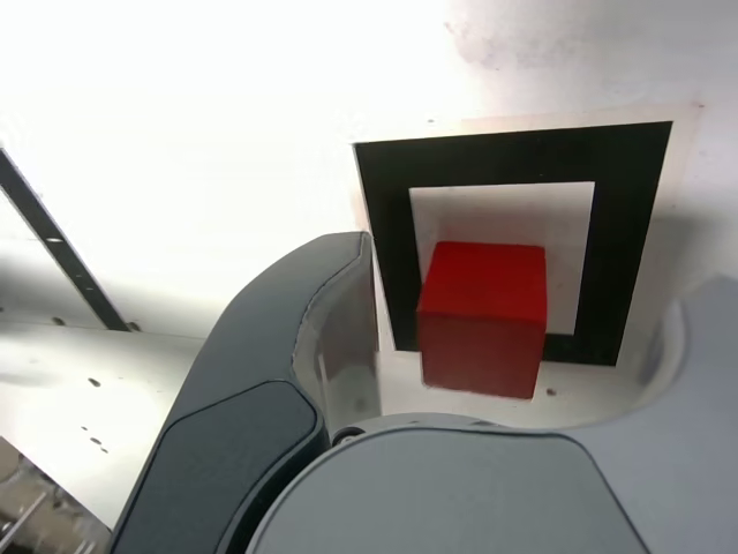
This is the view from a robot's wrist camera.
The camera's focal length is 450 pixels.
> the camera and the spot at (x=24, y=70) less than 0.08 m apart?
No.
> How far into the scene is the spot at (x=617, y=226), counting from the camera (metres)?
0.152
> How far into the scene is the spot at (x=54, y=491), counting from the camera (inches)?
109.6
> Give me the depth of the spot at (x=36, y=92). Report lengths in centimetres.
18.2
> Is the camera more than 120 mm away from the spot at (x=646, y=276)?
Yes.
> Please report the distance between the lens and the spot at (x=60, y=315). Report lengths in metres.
0.289
